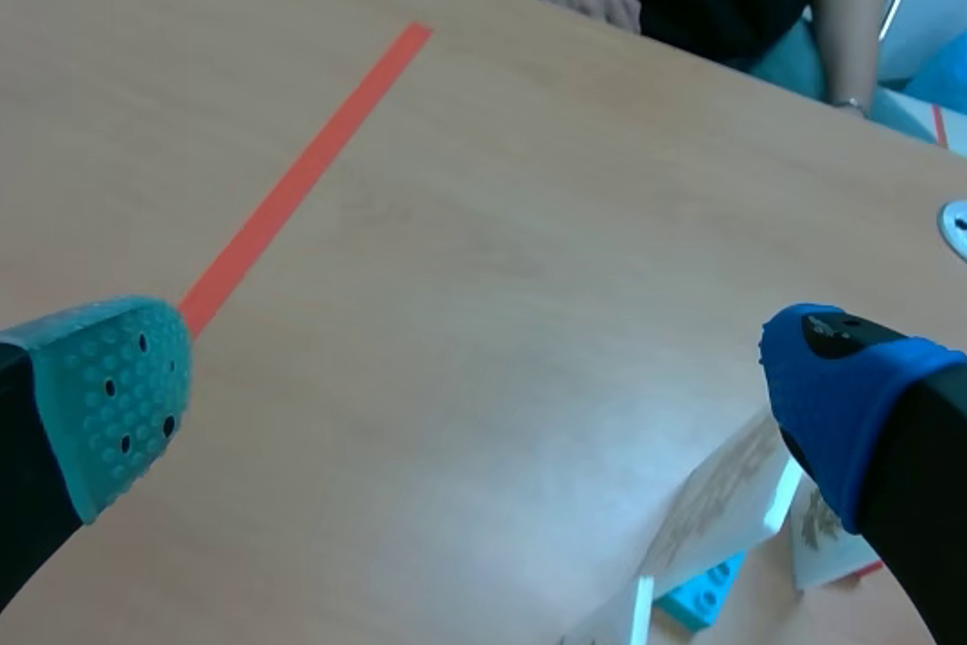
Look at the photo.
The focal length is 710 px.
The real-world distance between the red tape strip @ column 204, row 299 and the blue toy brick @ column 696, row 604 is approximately 0.30 metres.
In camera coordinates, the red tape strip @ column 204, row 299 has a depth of 0.38 metres.
